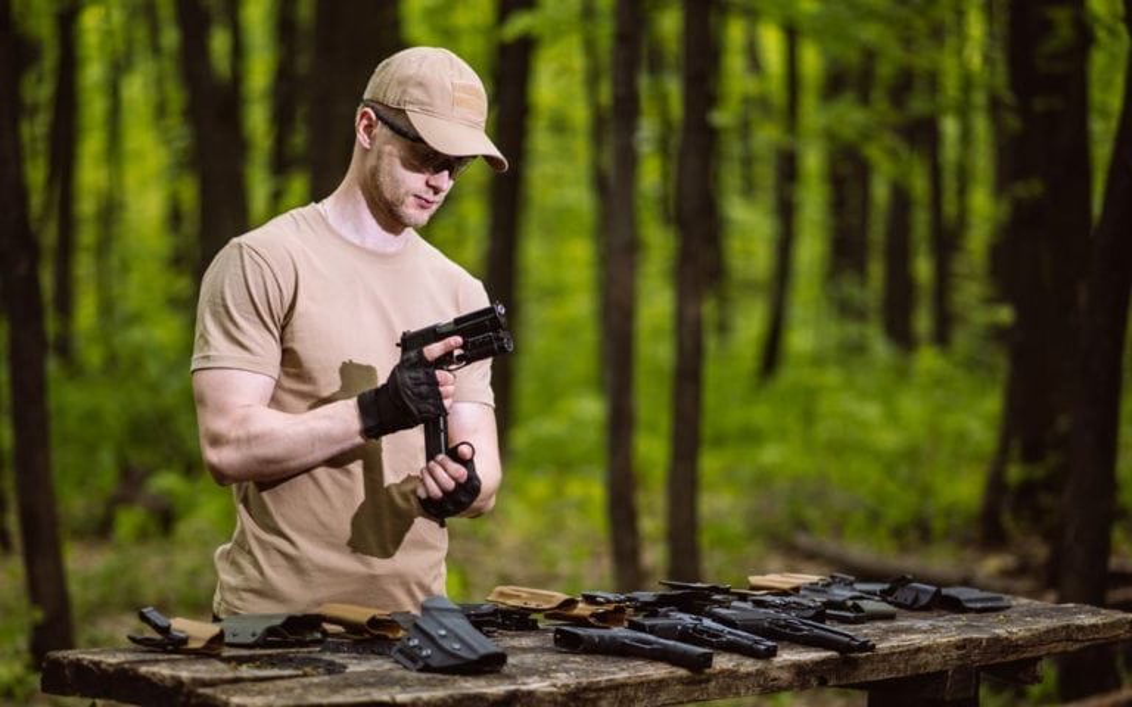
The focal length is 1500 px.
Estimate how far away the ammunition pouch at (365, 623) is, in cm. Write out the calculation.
Edges: (317, 614), (403, 628)
Real size ≈ 23.3 cm
Size in pixels = √((403 − 317)² + (628 − 614)²) = 87 px
Depth = focal length × real size ÷ size in pixels = 1500 × 23.3 ÷ 87 = 401.7 cm
